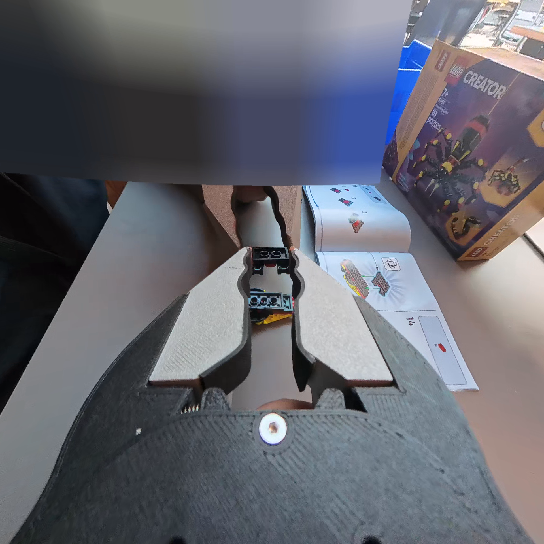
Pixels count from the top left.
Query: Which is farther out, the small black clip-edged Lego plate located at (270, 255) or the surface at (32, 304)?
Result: My answer is the surface at (32, 304).
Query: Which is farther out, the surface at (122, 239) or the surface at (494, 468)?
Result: My answer is the surface at (122, 239).
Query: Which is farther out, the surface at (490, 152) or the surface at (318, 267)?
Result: My answer is the surface at (490, 152).
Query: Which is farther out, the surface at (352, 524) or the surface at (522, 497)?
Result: My answer is the surface at (522, 497).
